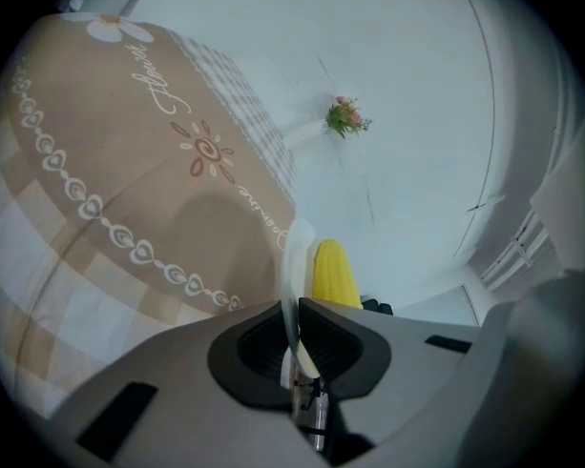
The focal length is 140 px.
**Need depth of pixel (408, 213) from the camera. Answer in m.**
Approximately 0.861 m

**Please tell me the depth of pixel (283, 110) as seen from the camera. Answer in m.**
Approximately 0.509 m

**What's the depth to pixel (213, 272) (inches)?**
Approximately 5.3 in

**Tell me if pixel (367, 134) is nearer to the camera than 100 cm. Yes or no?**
Yes

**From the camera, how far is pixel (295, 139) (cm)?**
Approximately 56.5 cm

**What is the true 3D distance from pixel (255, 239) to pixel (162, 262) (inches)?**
Approximately 5.2 in

